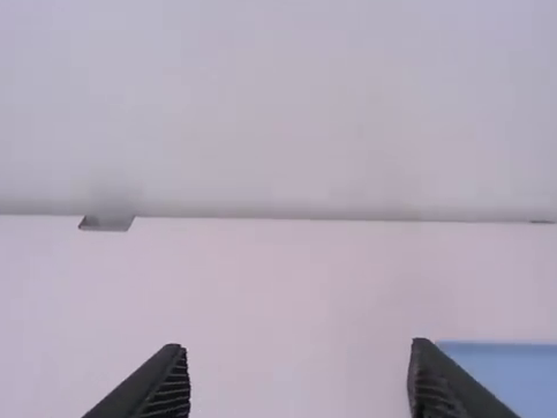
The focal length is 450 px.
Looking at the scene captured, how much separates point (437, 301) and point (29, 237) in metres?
0.484

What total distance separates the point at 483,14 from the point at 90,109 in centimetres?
45.8

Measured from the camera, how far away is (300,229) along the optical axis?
0.573 m

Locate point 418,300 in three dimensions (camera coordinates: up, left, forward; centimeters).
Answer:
(-9.6, -14.6, 46.8)

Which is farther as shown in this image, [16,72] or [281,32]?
[16,72]

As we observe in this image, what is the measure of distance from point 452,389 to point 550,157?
57.7 cm

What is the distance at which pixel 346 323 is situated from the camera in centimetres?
44.4

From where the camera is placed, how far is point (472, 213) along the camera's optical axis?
0.601 m

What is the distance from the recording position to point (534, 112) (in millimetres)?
521

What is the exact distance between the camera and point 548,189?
57.7 cm

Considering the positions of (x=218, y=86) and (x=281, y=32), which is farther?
(x=218, y=86)

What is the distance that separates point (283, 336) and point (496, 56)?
1.245 ft

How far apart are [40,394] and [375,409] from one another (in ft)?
0.910

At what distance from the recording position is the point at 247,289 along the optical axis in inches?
19.07

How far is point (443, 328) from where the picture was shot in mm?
437

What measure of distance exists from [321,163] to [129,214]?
0.887 feet

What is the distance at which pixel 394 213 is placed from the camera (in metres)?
0.606

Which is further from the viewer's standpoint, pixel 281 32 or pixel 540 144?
pixel 540 144

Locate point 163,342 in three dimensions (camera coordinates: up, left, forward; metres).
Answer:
(-0.124, 0.107, 0.427)

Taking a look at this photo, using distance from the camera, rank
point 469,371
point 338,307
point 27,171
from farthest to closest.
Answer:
1. point 27,171
2. point 338,307
3. point 469,371

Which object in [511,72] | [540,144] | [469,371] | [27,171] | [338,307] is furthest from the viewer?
[27,171]

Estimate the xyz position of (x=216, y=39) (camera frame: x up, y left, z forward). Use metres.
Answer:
(0.185, 0.068, 0.495)

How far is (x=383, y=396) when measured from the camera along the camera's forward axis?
14.86 inches
